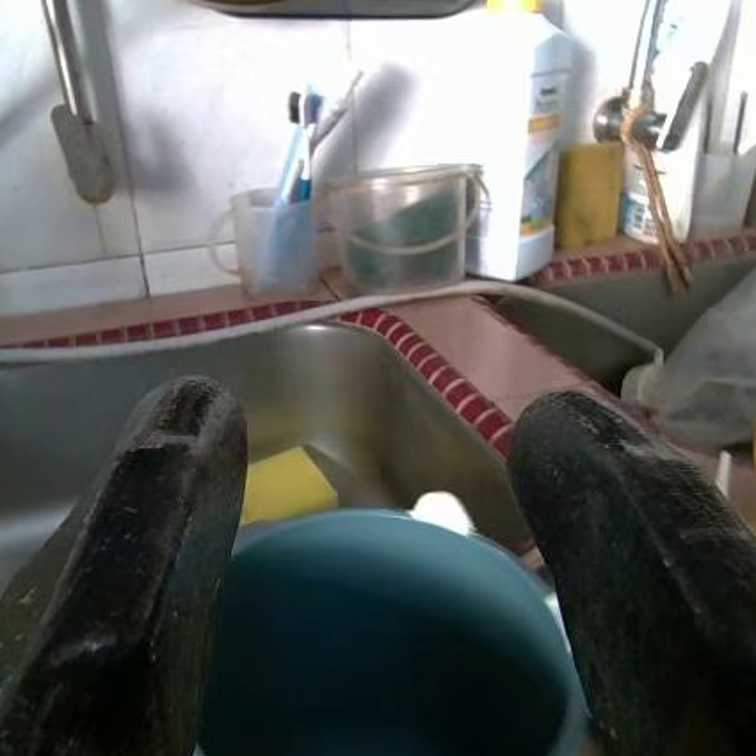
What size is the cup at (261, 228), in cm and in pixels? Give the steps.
Physical size ≈ 8.3 cm
Endpoints: (260, 189), (264, 294)
Size in the image = √((264 - 260)² + (294 - 189)²) = 105 px
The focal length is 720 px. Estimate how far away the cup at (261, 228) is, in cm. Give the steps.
Depth = focal length × physical size / size in the image = 720 × 8.3 / 105 = 56.9 cm
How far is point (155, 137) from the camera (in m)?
0.556
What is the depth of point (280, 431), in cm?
58.9
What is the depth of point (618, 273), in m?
0.630
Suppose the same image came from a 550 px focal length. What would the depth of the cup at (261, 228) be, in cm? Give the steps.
Depth = focal length × physical size / size in the image = 550 × 8.3 / 105 = 43.5 cm
